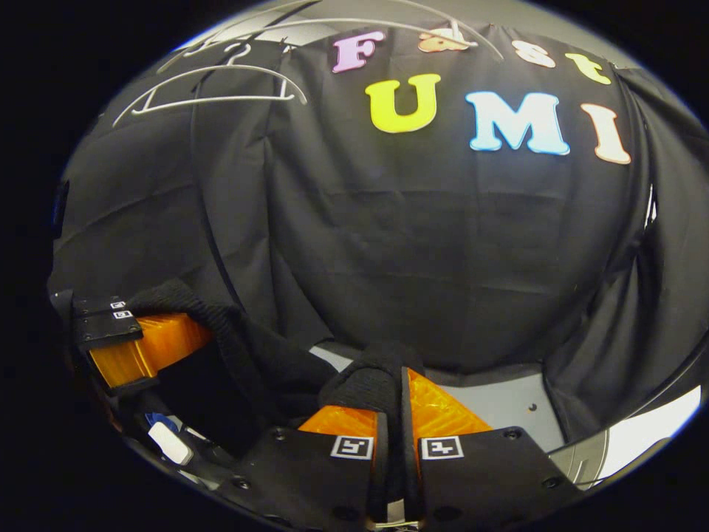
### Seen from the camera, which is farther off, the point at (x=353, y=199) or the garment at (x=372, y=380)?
the point at (x=353, y=199)

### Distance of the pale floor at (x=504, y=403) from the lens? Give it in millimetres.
around 755 millimetres

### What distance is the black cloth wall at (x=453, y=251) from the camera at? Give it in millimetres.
around 787 millimetres

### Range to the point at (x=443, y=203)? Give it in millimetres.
around 751 millimetres

